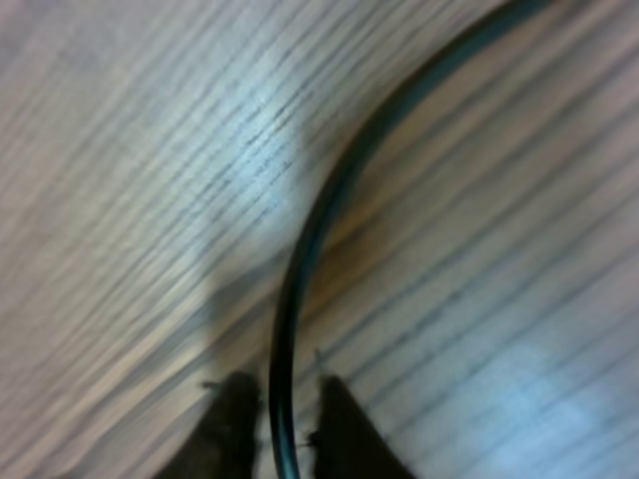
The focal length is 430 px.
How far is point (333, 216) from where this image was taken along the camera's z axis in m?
0.107

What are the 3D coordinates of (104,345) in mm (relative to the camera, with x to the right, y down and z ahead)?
(-61, 30, 119)

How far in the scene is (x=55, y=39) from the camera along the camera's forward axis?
4.00 inches

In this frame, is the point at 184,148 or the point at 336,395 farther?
the point at 184,148

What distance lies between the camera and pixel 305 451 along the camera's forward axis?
122 millimetres

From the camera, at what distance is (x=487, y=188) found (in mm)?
103

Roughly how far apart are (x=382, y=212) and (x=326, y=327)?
1.32 inches

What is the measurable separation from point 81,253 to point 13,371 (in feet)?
0.152

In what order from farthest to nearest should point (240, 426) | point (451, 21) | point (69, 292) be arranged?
point (69, 292) > point (451, 21) > point (240, 426)

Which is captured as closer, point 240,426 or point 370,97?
point 240,426

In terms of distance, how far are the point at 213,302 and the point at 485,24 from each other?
0.303 ft

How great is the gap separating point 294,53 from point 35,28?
0.065 meters

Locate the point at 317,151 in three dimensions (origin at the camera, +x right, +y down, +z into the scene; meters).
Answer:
(-0.001, -0.021, 0.103)

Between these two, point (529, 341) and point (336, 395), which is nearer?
point (336, 395)

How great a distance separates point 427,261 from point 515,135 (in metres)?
0.035

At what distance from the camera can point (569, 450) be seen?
116 millimetres

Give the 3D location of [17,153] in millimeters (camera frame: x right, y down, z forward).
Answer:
(-80, -23, 109)

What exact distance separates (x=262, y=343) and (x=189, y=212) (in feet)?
0.131

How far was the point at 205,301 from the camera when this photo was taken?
0.114 meters

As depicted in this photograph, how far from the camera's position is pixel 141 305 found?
0.116 m

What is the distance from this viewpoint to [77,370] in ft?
0.400

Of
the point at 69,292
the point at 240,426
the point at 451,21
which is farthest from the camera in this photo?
the point at 69,292

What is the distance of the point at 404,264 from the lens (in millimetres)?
108
